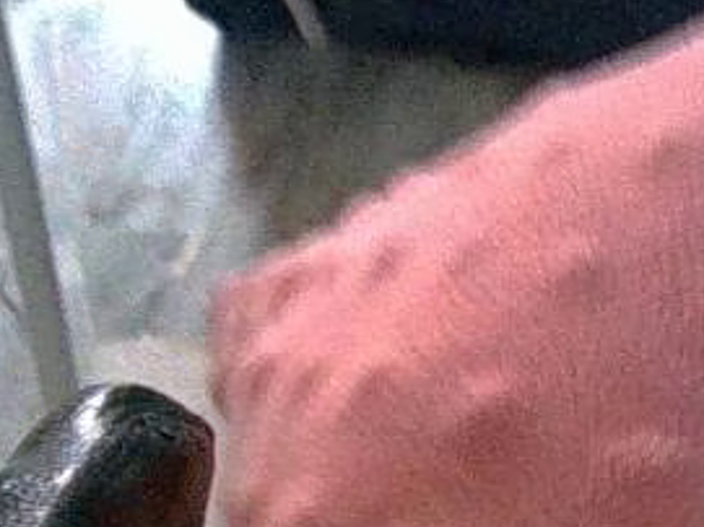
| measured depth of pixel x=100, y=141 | 848 mm |
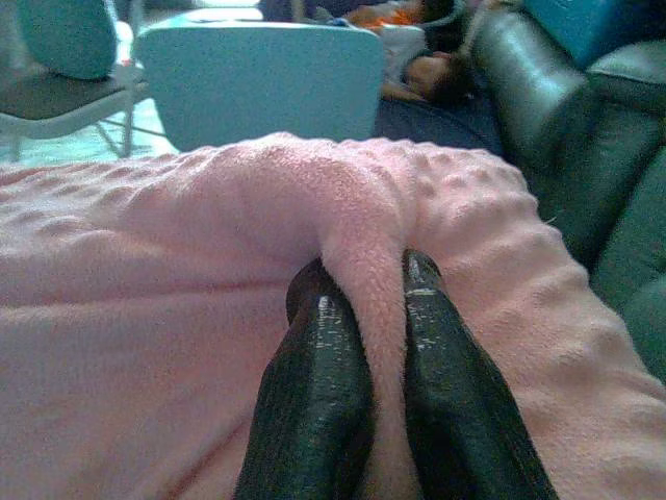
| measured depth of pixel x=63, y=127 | 909 mm |
